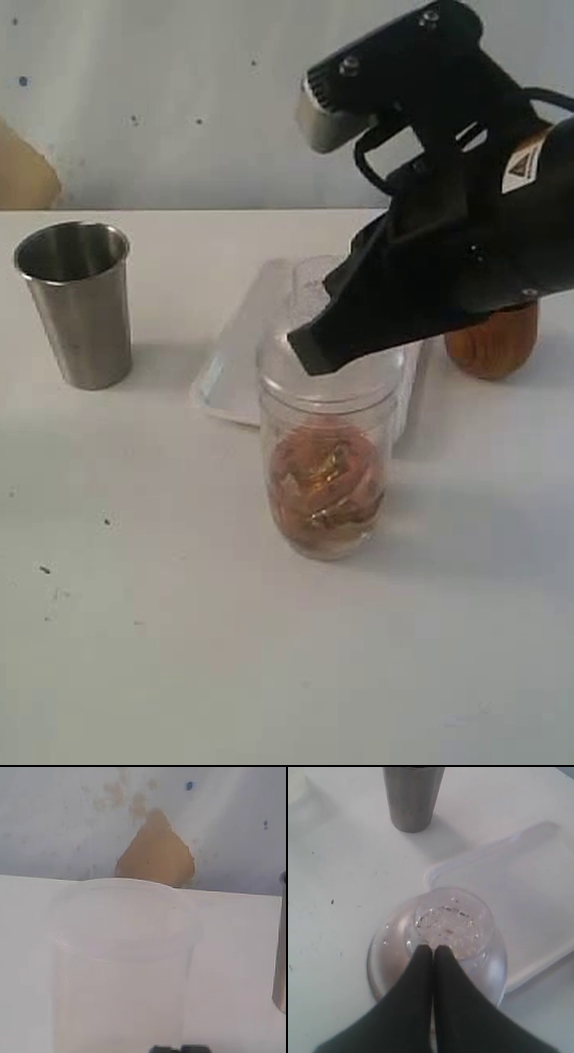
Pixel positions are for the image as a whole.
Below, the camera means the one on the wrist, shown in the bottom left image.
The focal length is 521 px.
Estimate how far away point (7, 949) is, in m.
0.556
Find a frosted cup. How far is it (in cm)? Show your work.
Position in the image: (120, 992)
Endpoints: (52, 1001), (185, 996)
Span in the image = sqrt((185 - 52)^2 + (1001 - 996)^2) = 133 px
True span ≈ 8.2 cm
Depth = focal length * true span / span in the image = 521 * 8.2 / 133 = 32.1 cm
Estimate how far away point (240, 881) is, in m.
0.804
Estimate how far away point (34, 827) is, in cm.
76.5
